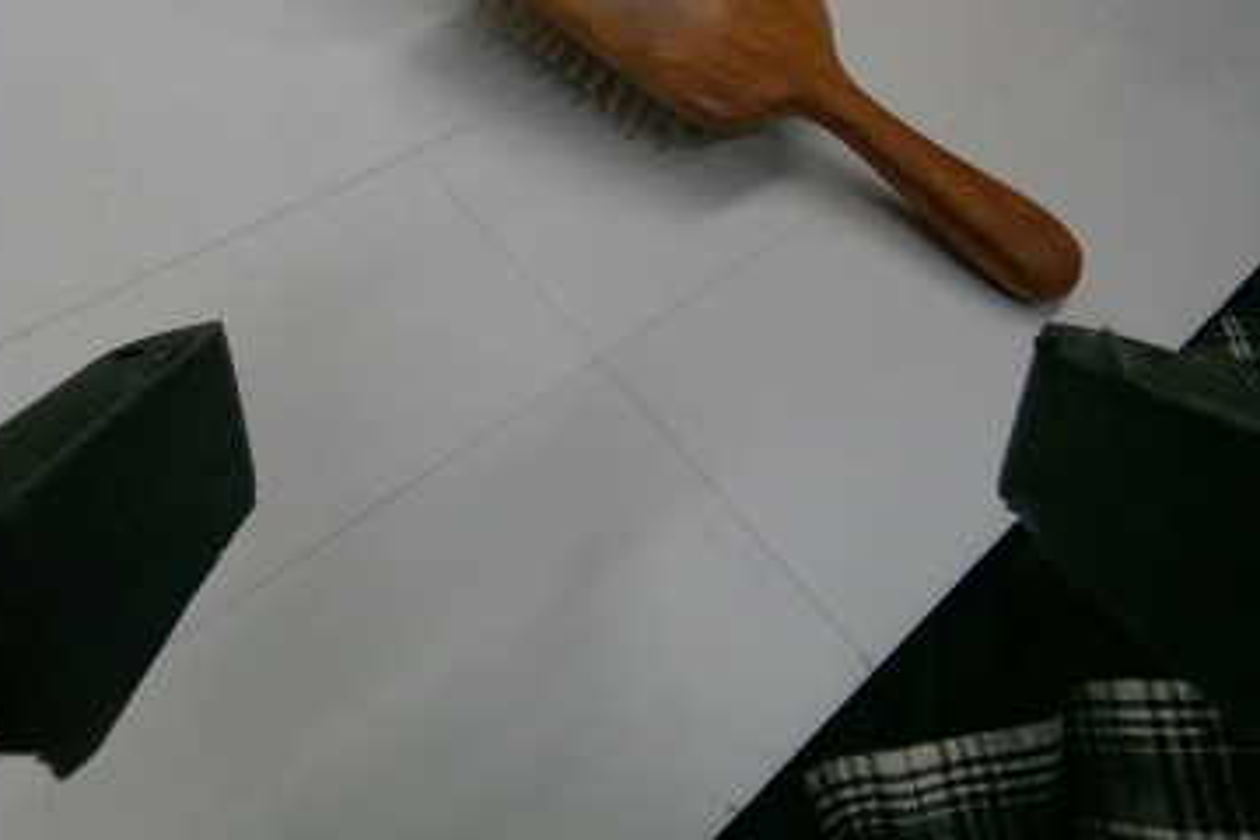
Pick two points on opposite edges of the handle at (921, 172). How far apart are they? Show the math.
Actual span ~ 9.9 cm
Edge pixels: (819, 95), (1074, 287)
Span in the image = sqrt((1074 - 819)**2 + (287 - 95)**2) = 319 px
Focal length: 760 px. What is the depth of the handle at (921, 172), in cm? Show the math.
Depth = focal length * actual span / span in the image = 760 * 9.9 / 319 = 23.6 cm
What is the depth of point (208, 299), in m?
0.205
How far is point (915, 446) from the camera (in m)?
0.218
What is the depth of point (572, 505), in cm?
19.4
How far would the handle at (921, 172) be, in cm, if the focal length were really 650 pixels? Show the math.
Depth = focal length * actual span / span in the image = 650 * 9.9 / 319 = 20.2 cm
